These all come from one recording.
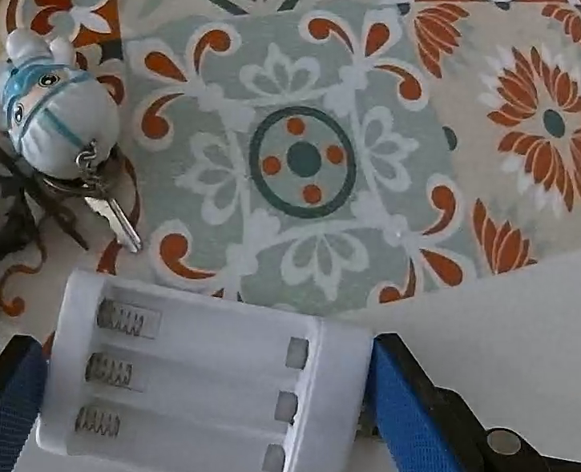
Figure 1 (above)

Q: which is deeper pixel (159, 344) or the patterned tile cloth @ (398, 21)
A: patterned tile cloth @ (398, 21)
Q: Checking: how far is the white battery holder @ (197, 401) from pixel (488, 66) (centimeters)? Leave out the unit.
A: 14
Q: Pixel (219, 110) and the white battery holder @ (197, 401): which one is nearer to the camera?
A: white battery holder @ (197, 401)
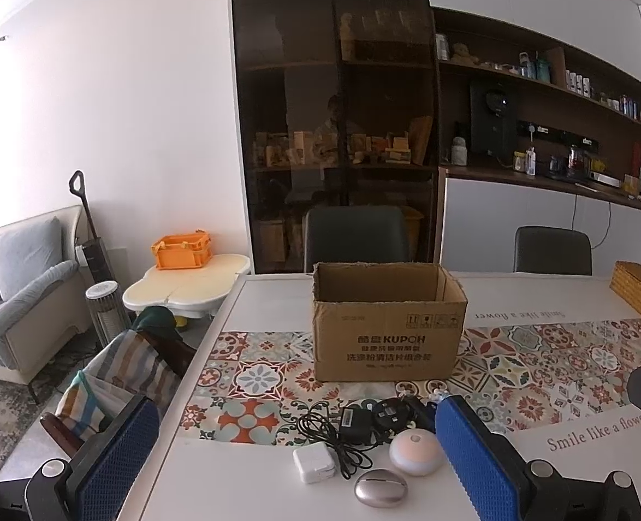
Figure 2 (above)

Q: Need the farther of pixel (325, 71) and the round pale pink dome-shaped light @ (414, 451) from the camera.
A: pixel (325, 71)
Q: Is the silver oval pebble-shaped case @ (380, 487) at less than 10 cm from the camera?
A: No.
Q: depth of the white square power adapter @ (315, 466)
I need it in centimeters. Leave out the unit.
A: 35
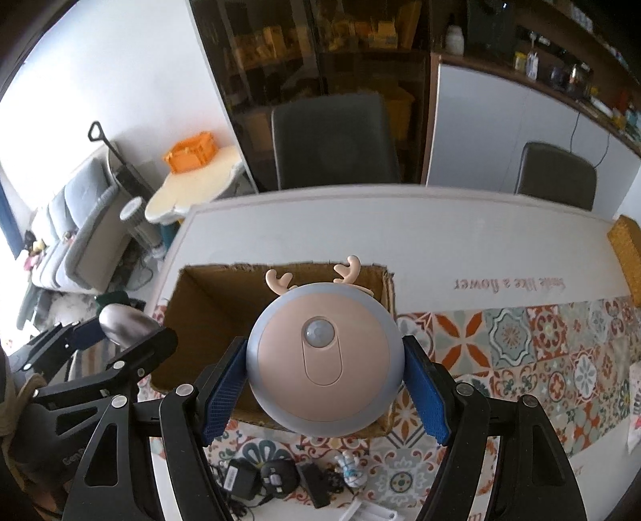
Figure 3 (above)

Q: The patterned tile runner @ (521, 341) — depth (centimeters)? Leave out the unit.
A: 29
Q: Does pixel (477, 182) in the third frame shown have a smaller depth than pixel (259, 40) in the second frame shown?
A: Yes.
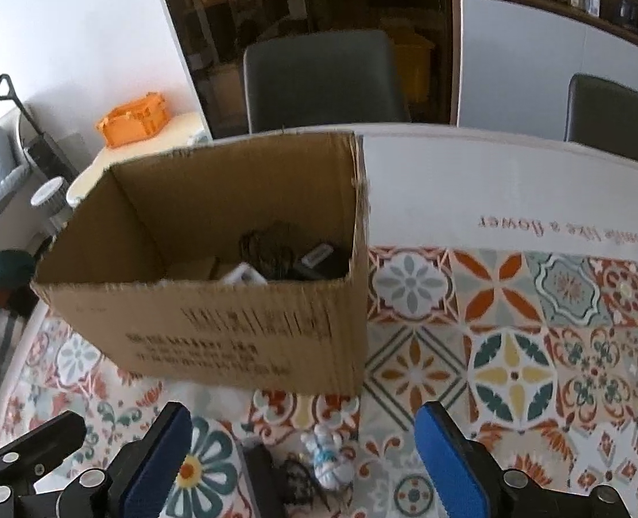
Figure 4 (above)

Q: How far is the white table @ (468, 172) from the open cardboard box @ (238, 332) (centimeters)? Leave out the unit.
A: 41
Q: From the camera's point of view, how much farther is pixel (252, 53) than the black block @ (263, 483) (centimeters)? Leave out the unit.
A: 57
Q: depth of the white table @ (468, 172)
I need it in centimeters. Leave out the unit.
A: 47
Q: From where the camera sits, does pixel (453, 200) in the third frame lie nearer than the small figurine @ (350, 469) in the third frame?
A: No.
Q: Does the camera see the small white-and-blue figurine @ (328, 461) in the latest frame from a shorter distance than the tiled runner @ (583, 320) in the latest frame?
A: Yes.
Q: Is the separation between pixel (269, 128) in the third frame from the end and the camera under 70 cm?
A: No.
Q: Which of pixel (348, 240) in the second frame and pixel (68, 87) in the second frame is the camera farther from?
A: pixel (68, 87) in the second frame
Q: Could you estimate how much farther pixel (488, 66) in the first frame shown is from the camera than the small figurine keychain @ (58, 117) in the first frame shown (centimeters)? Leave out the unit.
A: 5
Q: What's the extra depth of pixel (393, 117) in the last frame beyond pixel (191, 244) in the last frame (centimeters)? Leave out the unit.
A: 47
